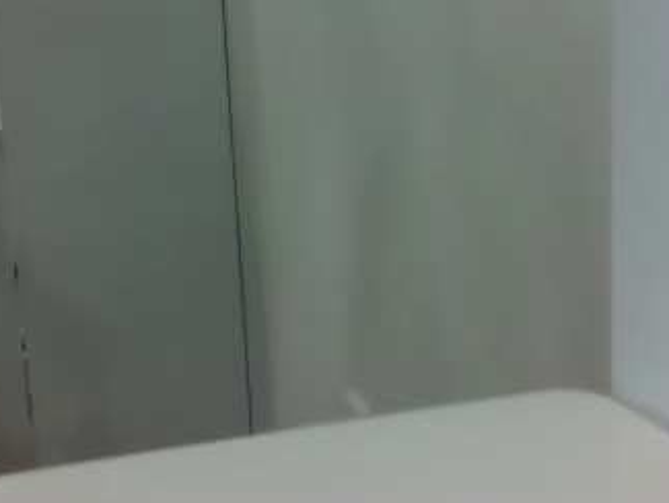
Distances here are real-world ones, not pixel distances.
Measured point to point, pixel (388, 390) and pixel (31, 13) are 90 centimetres apart.
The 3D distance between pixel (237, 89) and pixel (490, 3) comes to 92 centimetres.
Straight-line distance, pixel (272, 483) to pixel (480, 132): 66 centimetres.
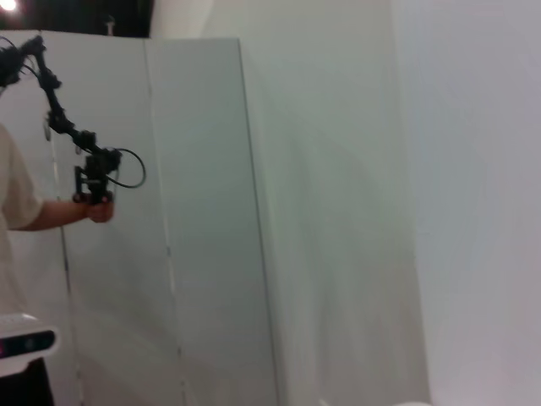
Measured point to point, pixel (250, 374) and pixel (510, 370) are 166 centimetres apart.
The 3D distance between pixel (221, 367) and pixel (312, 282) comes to 71 centimetres.
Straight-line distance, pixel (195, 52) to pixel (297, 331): 122 centimetres.
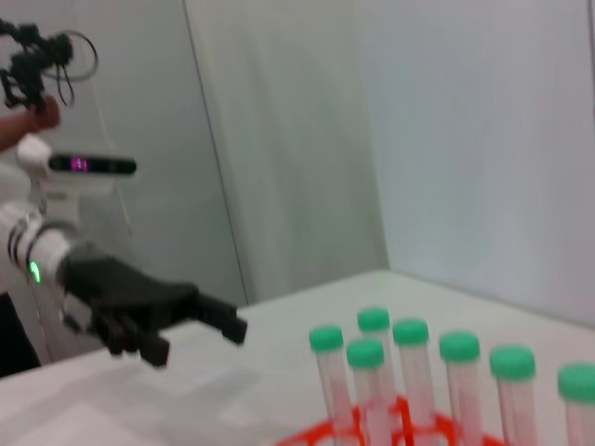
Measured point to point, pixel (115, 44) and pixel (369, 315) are 210 centimetres apart.
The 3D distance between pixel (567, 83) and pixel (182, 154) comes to 182 centimetres.
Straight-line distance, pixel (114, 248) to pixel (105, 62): 69 centimetres.
